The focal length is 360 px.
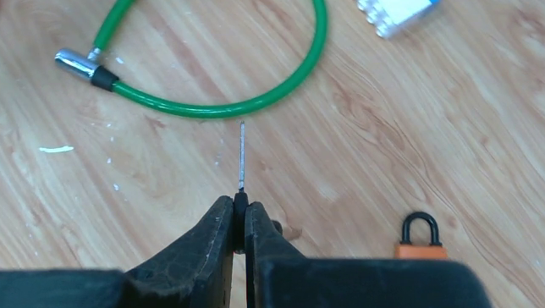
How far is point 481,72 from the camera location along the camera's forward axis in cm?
36.1

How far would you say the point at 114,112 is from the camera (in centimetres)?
34.9

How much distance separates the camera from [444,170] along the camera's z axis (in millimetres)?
348

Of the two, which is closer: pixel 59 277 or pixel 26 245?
pixel 59 277

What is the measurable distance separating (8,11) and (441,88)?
0.44 meters

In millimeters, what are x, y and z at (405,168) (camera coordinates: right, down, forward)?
(125, 14, 347)

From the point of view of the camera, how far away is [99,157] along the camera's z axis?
34.3 centimetres

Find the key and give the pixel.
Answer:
(242, 156)

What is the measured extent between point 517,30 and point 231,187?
31.9 centimetres

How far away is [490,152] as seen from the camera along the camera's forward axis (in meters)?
0.35

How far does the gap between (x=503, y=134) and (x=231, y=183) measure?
263mm

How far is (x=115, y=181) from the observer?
340 millimetres

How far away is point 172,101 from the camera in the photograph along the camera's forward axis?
0.35 m

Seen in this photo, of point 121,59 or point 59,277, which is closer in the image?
point 59,277

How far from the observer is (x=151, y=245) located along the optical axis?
1.092 feet

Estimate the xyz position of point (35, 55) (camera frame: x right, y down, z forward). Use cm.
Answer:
(-24.1, -10.0, 35.6)

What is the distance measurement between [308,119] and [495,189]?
186 mm

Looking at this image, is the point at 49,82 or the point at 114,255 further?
the point at 49,82
